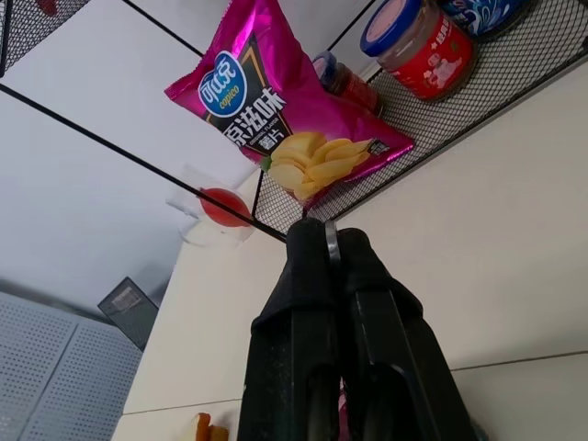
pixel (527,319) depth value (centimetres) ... 17.9
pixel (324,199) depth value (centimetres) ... 38.9
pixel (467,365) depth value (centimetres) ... 19.4
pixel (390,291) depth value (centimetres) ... 7.0
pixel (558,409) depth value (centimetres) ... 15.4
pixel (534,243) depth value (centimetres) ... 19.4
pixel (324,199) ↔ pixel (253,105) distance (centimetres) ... 14.0
